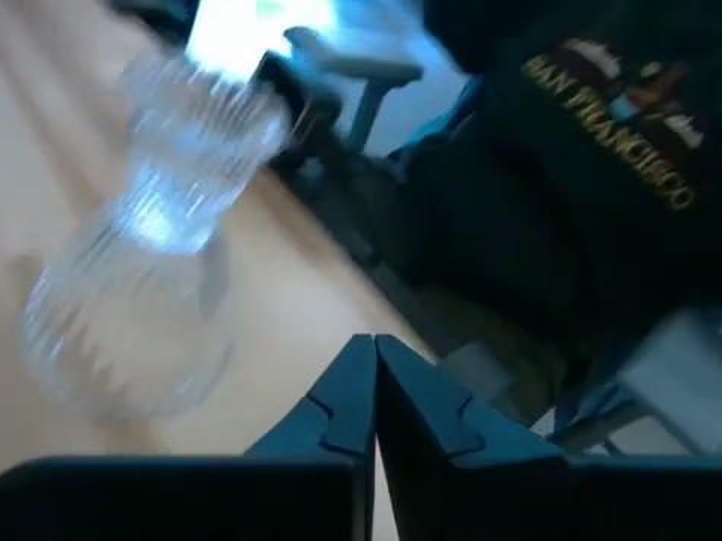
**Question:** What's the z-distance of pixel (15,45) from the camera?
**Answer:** 24.9cm.

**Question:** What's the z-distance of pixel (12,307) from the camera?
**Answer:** 15.2cm.

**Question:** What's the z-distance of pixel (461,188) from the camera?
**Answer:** 65.5cm.

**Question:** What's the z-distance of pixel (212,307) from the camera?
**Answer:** 19.3cm.

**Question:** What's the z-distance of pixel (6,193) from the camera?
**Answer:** 18.2cm.

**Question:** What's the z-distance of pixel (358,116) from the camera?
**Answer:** 84.0cm.

